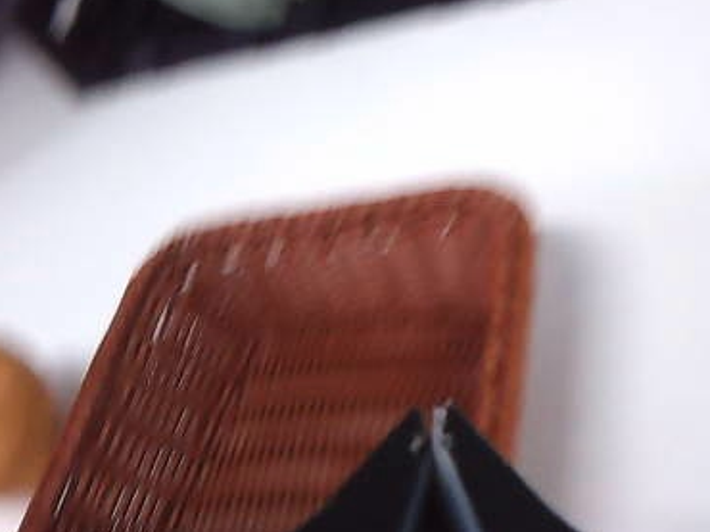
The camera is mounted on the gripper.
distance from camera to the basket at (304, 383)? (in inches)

About 15.6 in

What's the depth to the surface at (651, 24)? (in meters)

About 0.462 m

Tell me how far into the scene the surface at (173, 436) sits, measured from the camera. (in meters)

About 0.383 m

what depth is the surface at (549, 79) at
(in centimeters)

About 47.3 cm

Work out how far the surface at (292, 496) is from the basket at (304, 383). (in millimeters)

About 54 mm

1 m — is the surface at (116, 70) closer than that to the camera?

Yes

